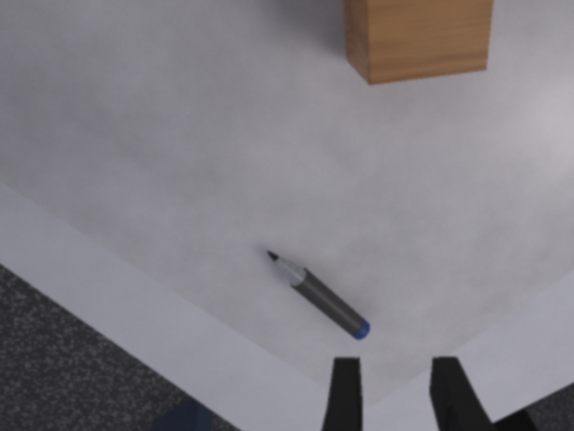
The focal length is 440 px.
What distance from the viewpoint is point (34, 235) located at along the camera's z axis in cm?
26.7

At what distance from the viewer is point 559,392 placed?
176.6 cm

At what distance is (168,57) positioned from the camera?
22.4cm

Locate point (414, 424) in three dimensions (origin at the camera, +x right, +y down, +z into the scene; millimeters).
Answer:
(120, 197, 392)

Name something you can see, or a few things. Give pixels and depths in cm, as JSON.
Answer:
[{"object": "marker", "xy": [322, 297], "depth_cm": 28.6}, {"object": "cube", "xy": [419, 2], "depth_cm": 16.9}]

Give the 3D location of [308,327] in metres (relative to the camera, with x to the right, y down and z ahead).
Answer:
(0.017, 0.083, 0.318)

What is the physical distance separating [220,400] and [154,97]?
23.8 cm

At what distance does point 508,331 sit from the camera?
341mm

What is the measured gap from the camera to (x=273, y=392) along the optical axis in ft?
1.153

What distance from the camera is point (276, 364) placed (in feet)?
1.101

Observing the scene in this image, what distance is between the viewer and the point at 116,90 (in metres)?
0.230

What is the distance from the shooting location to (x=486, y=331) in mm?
338
